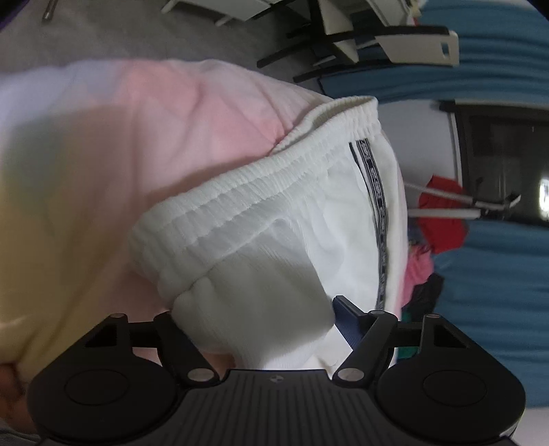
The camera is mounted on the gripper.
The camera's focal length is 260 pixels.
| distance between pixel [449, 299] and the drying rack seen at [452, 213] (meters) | 0.99 |
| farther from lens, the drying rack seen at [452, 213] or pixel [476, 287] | pixel [476, 287] |
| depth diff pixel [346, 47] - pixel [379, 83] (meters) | -0.39 |
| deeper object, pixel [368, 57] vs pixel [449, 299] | pixel [449, 299] |
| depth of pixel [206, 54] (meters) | 0.91 |
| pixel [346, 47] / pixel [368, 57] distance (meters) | 0.47 |
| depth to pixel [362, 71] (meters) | 1.45 |
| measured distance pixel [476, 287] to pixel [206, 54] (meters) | 2.26 |
